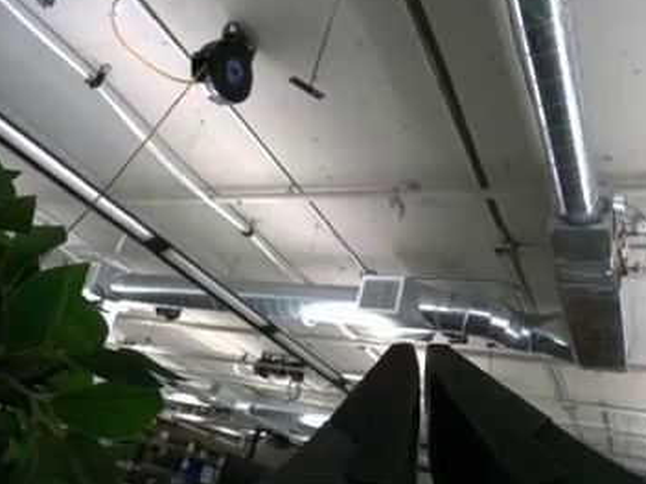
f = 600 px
Q1. Give me the range from the camera to the spot at pixel [468, 155]. I need it in metres.
A1. 2.86m

Q2. camera to the spot at pixel [59, 438] distance pls
I need it in metres.
A2. 0.21m

Q3. Could you check which is nearer to the camera, the spot at pixel [273, 429] or the spot at pixel [540, 170]?
A3. the spot at pixel [540, 170]

Q4. Figure out whether the spot at pixel [282, 15] or the spot at pixel [634, 265] is nearer the camera.
A4. the spot at pixel [282, 15]

Q5. I'd like to know the distance between the spot at pixel [523, 138] and the spot at pixel [634, 265]. I need it in metres.
A5. 1.06m

Q6. What depth would a depth sensor at the camera report for the spot at pixel [523, 138], in metres?
A6. 2.66m

Q7. how far the spot at pixel [282, 15] from the spot at pixel [273, 429]
I need it in metres.
A7. 3.99m

